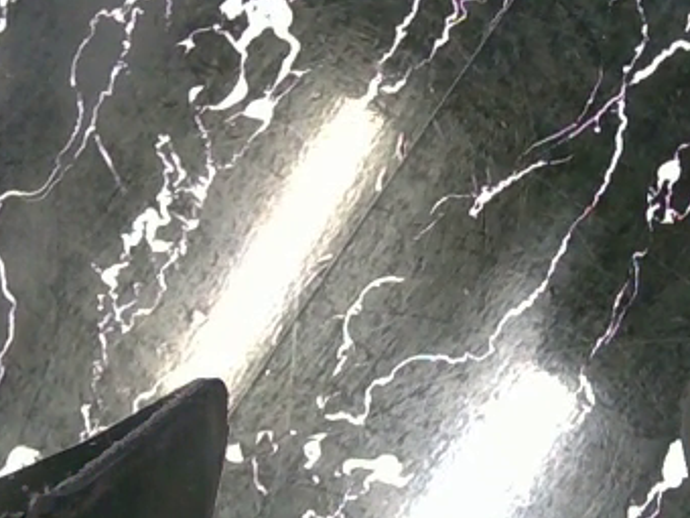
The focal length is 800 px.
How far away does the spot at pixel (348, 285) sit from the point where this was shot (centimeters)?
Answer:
roughly 26.2 cm
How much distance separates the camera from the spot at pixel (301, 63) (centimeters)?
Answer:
roughly 26.1 cm
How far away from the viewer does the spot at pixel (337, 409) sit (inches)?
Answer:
roughly 10.5 in
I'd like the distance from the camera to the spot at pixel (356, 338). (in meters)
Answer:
roughly 0.263 m
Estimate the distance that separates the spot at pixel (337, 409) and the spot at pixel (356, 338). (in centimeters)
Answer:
roughly 2.5 cm
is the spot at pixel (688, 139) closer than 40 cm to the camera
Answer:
yes
